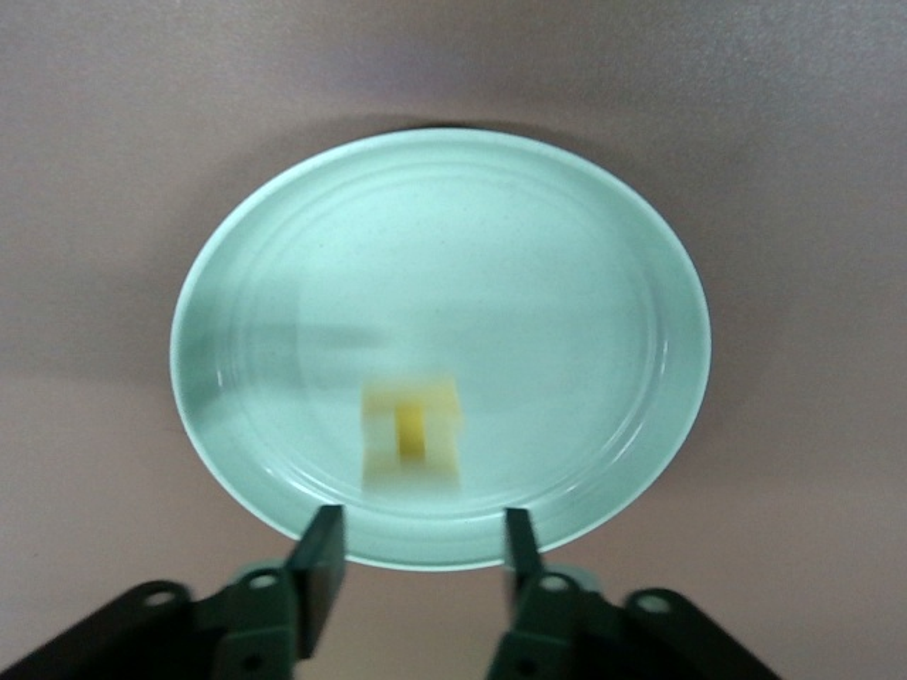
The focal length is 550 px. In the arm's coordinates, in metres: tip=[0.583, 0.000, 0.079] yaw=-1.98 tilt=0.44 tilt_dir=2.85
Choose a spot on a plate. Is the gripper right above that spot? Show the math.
Plate: pixel (468, 282)
Where the gripper would land: (421, 398)
Error right in the image ≈ 0.020 m
Error up in the image ≈ 0.052 m
Image right, in the arm's axes = (cos(yaw), sin(yaw)) = (cos(-1.98), sin(-1.98)) = (-0.398, -0.917)
Image up, in the arm's axes = (-sin(yaw), cos(yaw)) = (0.917, -0.398)
Move = error right × image right + error up × image up = 0.020 × (-0.398, -0.917) + 0.052 × (0.917, -0.398) = (0.040, -0.039) m
Target = tip + move = (0.583, 0.000) + (0.040, -0.039) = (0.623, -0.039) m
Length of the move = √(0.040² + (-0.039)²) = 0.056 m
Lined up (within 0.02 m)? 0.056 ≥ 0.02, so no
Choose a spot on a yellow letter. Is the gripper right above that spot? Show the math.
Yellow letter: pixel (410, 434)
Where the gripper would land: (421, 398)
Error right in the image ≈ -0.006 m
Error up in the image ≈ -0.020 m
Image right, in the arm's axes = (cos(yaw), sin(yaw)) = (cos(-1.98), sin(-1.98)) = (-0.398, -0.917)
Image up, in the arm's axes = (-sin(yaw), cos(yaw)) = (0.917, -0.398)
Move = error right × image right + error up × image up = -0.006 × (-0.398, -0.917) + (-0.020) × (0.917, -0.398) = (-0.016, 0.013) m
Target = tip + move = (0.583, 0.000) + (-0.016, 0.013) = (0.567, 0.013) m
Length of the move = √((-0.016)² + 0.013²) = 0.021 m
Lined up (within 0.02 m)? 0.021 ≥ 0.02, so no
